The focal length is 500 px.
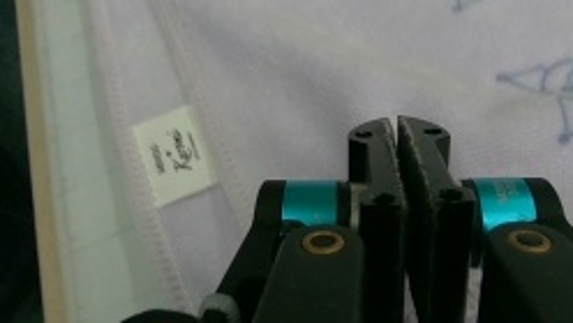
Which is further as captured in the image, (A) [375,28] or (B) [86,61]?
(B) [86,61]

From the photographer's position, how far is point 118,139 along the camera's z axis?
15.2 centimetres

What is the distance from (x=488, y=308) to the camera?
0.07 meters

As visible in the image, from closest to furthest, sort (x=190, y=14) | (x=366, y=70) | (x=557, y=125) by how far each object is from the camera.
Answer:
1. (x=557, y=125)
2. (x=366, y=70)
3. (x=190, y=14)

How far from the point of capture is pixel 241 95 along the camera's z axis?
0.15 metres

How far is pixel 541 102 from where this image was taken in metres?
0.12

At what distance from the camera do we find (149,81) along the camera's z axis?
16.0 centimetres

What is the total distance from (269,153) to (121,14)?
80mm

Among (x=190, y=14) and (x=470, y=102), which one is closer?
(x=470, y=102)

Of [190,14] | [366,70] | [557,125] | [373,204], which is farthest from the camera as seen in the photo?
[190,14]

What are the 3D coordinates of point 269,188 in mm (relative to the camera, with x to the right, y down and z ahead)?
(-3, 5, 89)

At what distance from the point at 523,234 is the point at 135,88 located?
0.412ft

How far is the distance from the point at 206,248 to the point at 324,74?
5.8 centimetres

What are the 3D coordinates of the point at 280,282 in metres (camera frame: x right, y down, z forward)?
(-0.001, 0.015, 0.063)

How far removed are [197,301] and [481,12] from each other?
11.1cm

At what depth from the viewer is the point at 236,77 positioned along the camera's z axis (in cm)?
15.2

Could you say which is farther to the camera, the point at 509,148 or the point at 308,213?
the point at 509,148

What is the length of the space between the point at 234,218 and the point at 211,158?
0.02 meters

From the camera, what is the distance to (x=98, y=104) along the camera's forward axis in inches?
6.31

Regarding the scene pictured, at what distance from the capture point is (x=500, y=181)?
0.272 ft

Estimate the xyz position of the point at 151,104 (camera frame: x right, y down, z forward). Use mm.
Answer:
(-40, -17, 155)

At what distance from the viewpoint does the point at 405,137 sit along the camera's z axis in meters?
0.10
